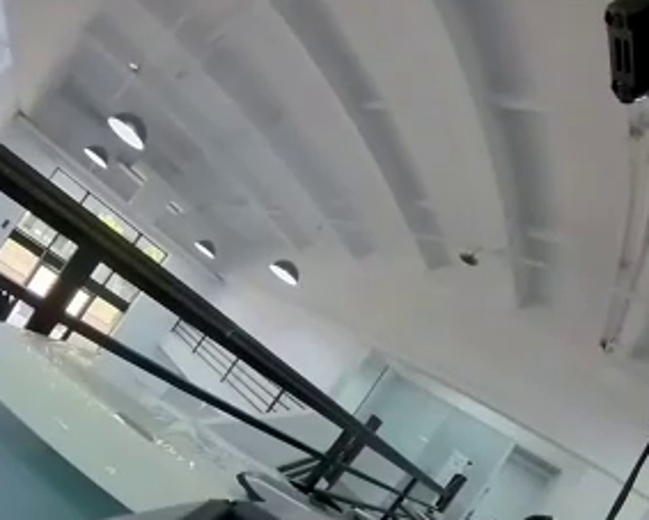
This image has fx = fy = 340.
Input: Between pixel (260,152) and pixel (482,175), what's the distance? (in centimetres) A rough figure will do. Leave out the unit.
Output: 297
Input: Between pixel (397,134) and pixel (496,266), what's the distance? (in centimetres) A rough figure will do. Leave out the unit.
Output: 201
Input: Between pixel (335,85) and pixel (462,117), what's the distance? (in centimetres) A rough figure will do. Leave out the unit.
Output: 121
